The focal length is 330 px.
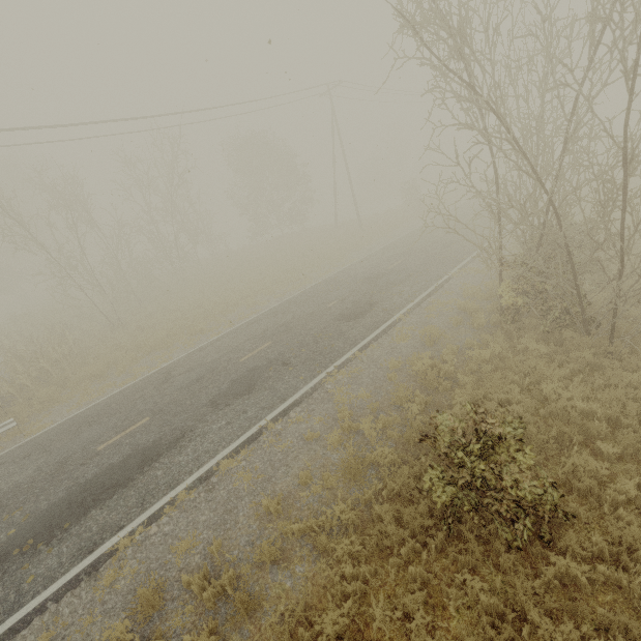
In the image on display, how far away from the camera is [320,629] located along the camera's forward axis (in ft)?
15.3

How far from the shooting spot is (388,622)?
4.78 metres

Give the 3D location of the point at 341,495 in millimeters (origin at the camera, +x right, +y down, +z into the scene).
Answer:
(437, 3650, 6880)

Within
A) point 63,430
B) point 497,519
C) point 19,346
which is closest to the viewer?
point 497,519

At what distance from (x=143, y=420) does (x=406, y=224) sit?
26.4 metres

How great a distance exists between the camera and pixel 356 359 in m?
11.4

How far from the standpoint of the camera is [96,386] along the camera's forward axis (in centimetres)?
1448

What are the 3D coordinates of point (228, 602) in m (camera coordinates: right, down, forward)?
(-1.46, 4.46, 5.24)

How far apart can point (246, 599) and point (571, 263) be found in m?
9.98

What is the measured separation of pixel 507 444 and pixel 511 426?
1.23 ft

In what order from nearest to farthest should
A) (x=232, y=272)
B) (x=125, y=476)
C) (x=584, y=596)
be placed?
(x=584, y=596) → (x=125, y=476) → (x=232, y=272)

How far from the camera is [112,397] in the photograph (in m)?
12.8

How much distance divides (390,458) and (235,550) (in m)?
3.57

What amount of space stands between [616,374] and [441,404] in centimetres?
410

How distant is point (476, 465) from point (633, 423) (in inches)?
175

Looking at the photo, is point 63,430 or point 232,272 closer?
point 63,430

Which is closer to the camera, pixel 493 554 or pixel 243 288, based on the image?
pixel 493 554

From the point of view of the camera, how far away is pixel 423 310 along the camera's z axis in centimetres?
1362

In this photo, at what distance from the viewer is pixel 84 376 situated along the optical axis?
50.6 feet

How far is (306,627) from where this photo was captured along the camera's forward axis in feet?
16.8

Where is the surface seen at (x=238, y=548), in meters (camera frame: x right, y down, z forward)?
(-1.57, 4.39, 6.37)

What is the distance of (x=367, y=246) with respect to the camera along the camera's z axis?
84.3 feet

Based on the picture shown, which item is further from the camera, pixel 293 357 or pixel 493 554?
pixel 293 357
